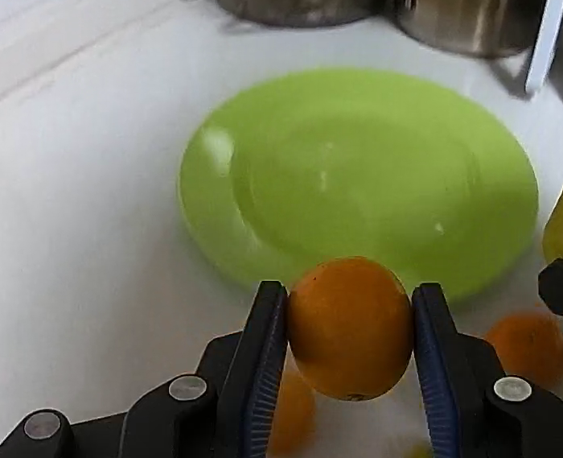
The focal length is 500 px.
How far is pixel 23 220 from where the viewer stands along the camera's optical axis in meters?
0.30

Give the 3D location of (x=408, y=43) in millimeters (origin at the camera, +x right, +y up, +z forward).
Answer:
(121, 179, 442)

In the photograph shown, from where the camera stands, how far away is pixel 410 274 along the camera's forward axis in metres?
0.25

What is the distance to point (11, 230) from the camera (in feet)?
0.96

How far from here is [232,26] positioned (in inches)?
18.65

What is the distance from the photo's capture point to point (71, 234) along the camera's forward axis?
0.29 metres

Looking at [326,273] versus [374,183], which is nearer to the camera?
[326,273]

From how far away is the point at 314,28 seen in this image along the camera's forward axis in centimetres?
46.2

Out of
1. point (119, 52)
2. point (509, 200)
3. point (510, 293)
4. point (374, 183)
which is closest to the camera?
point (510, 293)

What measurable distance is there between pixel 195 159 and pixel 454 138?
17.5 cm

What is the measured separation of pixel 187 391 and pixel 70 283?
8.39 inches

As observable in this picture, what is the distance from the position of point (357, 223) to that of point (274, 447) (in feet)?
0.46

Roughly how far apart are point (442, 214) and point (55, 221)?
0.797ft

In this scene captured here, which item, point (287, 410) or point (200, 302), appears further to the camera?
point (200, 302)

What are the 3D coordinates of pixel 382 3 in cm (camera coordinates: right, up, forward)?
(10.4, 23.9, 48.1)

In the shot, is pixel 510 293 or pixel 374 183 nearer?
pixel 510 293

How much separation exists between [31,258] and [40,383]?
0.09 meters

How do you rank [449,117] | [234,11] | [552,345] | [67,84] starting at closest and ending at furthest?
[552,345]
[449,117]
[67,84]
[234,11]

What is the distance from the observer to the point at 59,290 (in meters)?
0.26

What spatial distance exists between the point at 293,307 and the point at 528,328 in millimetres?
137

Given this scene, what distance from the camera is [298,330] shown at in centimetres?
11.0

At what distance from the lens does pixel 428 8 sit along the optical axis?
1.334 ft

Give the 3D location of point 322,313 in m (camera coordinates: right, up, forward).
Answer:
(0.009, -0.018, 0.107)
